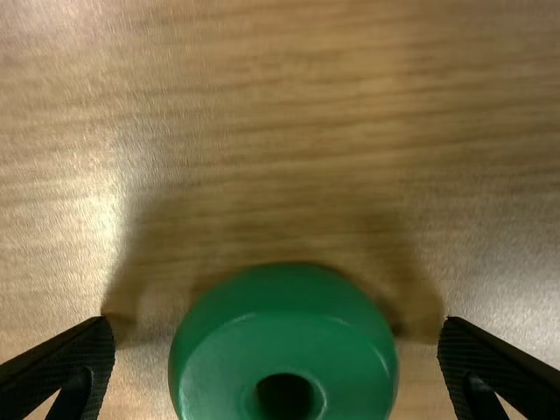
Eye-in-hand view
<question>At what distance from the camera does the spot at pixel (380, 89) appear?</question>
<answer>Approx. 77 mm</answer>
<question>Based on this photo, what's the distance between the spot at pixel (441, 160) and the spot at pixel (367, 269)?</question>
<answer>Approx. 33 mm</answer>
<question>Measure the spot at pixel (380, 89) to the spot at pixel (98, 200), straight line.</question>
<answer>Approx. 73 mm</answer>
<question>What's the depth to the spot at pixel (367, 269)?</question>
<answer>Approx. 91 mm</answer>
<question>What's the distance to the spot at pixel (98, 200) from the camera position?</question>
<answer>Approx. 85 mm</answer>
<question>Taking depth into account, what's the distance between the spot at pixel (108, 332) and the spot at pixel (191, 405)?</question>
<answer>Approx. 32 mm</answer>
